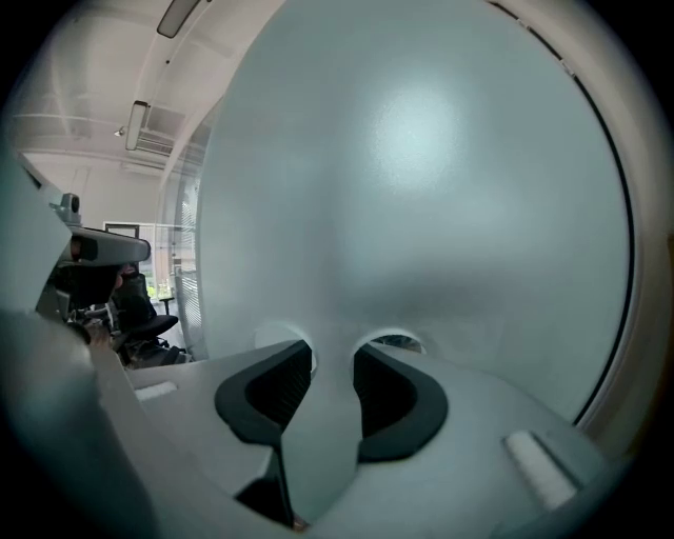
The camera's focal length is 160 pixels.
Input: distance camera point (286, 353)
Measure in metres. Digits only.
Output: 0.078
